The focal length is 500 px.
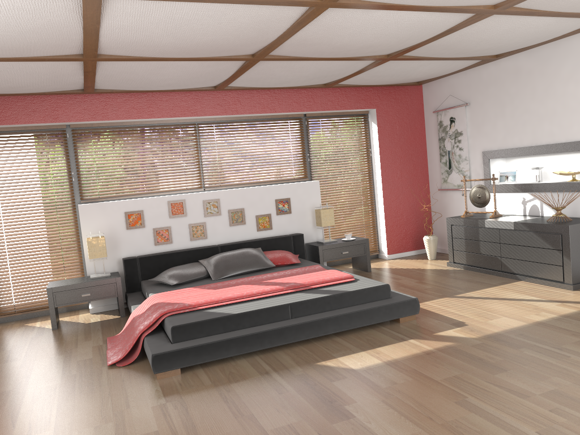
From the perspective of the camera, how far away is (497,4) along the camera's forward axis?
364 centimetres

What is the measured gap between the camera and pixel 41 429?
2.86 m

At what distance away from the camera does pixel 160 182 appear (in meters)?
6.02

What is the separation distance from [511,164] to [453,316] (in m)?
2.80

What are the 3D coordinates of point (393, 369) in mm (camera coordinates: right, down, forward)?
(667, 976, 3224)

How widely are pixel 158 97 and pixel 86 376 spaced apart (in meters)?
3.35

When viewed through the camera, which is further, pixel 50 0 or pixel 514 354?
pixel 514 354

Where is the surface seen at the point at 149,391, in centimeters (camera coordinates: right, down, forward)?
(-91, 112, 325)

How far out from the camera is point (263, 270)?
5.43 m

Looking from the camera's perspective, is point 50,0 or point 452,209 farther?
point 452,209

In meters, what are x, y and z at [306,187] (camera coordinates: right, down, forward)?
(0.21, -0.38, 6.44)

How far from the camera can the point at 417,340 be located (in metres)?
3.72

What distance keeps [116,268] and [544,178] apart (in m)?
4.96

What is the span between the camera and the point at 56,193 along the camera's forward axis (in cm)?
565

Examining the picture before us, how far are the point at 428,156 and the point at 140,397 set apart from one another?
5.41 meters

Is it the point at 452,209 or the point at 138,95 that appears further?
the point at 452,209

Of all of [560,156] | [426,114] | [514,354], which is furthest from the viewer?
[426,114]

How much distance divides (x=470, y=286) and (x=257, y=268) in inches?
86.7

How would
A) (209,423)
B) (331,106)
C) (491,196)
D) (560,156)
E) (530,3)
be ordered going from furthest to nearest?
1. (331,106)
2. (491,196)
3. (560,156)
4. (530,3)
5. (209,423)

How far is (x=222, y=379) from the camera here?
3.33 m

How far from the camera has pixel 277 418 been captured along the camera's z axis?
2.72 meters

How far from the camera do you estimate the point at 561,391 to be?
2717mm

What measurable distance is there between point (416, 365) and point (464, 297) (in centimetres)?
172
